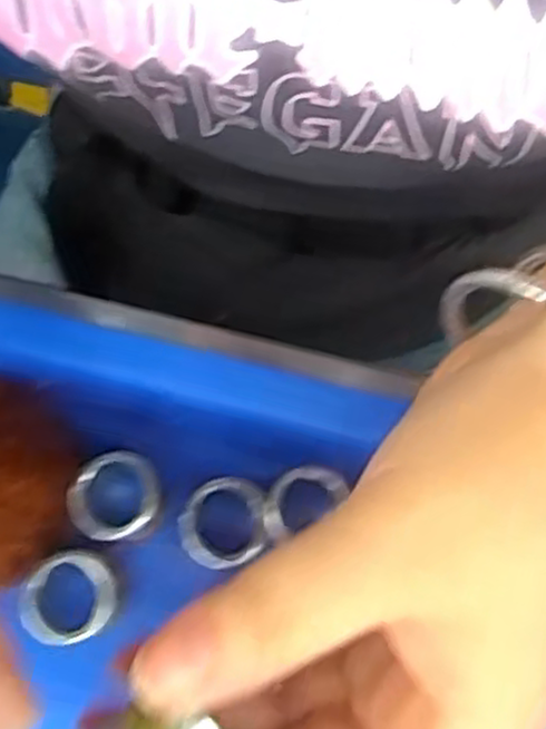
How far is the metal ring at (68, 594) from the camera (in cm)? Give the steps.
Edge pixels: (17, 596), (121, 596)
Actual size ≈ 2.8 cm
Size in pixels = 121 - 17 = 104 px
Focal length ≈ 820 px
Distance = focal length × actual size / size in pixels = 820 × 2.8 / 104 = 22.1 cm
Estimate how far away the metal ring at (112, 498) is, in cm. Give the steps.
Edge pixels: (114, 450), (114, 543)
Actual size ≈ 2.6 cm
Size in pixels = 543 - 450 = 93 px
Distance = focal length × actual size / size in pixels = 820 × 2.6 / 93 = 22.9 cm
